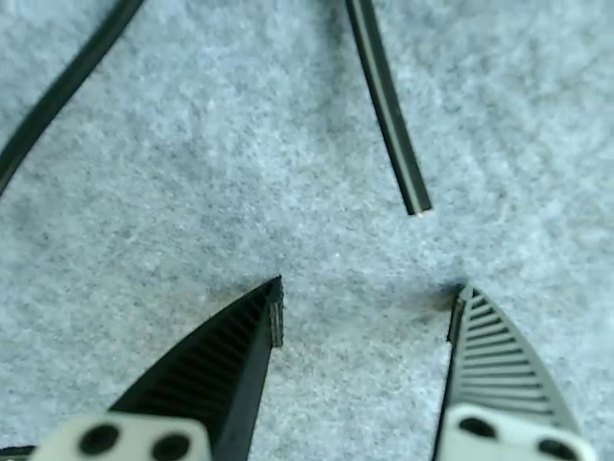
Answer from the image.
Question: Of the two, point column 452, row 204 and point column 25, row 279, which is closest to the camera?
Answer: Point column 452, row 204

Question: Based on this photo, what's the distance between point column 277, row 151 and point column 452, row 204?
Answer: Roughly 4.3 cm

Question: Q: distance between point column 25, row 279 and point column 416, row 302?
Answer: Roughly 11.5 cm

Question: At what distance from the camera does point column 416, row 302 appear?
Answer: Roughly 12.0 cm

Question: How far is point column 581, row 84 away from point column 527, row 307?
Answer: Roughly 5.9 cm

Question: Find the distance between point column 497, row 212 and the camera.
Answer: Roughly 10.2 cm

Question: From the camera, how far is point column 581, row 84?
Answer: Roughly 8.5 cm

